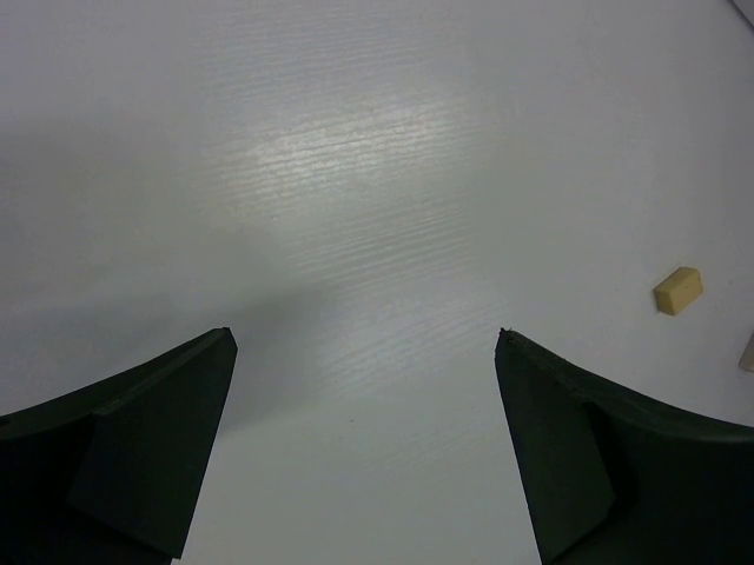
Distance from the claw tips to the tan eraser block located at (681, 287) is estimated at 11.3 in.
